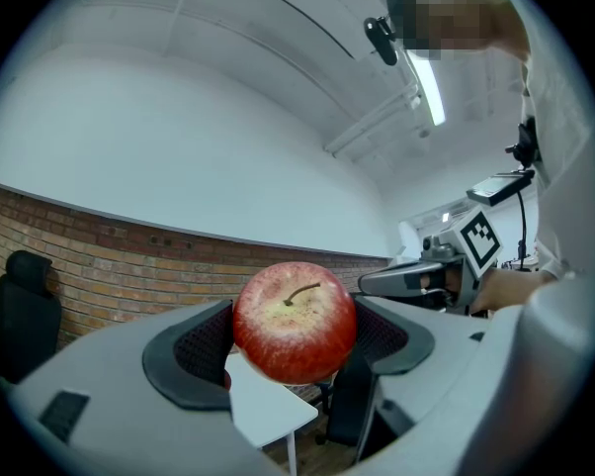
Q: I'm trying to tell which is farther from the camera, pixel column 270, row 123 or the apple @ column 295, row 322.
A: Pixel column 270, row 123 is the farther one.
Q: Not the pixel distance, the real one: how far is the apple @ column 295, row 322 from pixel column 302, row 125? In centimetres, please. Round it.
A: Around 212 cm.
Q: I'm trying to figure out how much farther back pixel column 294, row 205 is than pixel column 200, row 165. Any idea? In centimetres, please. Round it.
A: The gap is 43 cm.
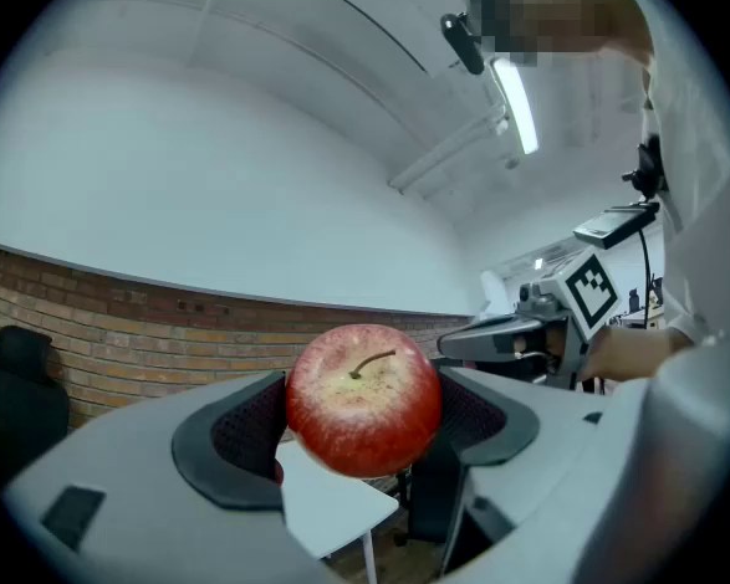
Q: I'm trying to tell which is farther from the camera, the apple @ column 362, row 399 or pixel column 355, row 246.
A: Pixel column 355, row 246 is the farther one.
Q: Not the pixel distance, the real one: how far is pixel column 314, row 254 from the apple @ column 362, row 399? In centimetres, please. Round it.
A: Around 95 cm.
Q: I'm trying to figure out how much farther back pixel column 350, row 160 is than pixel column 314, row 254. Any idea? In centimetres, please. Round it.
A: The gap is 49 cm.
